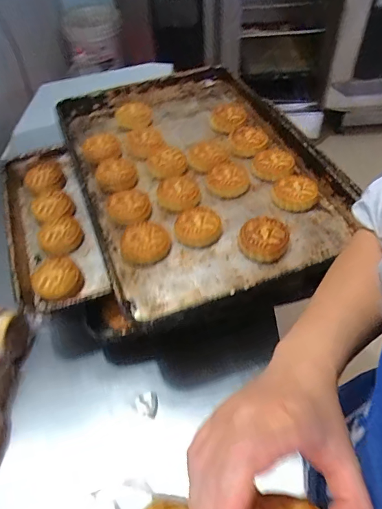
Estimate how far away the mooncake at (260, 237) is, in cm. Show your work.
Opposite edges: (237, 240), (289, 240)
Physical size ≈ 8.0 cm
Apparent size = 289 - 237 = 52 px
Focal length ≈ 390 px
Depth = focal length * physical size / apparent size = 390 * 8.0 / 52 = 60.0 cm
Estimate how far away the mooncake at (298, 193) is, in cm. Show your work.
Opposite edges: (271, 193), (319, 193)
Physical size ≈ 8.3 cm
Apparent size = 319 - 271 = 48 px
Depth = focal length * physical size / apparent size = 390 * 8.3 / 48 = 67.4 cm
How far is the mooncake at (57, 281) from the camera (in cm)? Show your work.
Opposite edges: (30, 279), (84, 279)
Physical size ≈ 8.6 cm
Apparent size = 84 - 30 = 54 px
Depth = focal length * physical size / apparent size = 390 * 8.6 / 54 = 62.1 cm
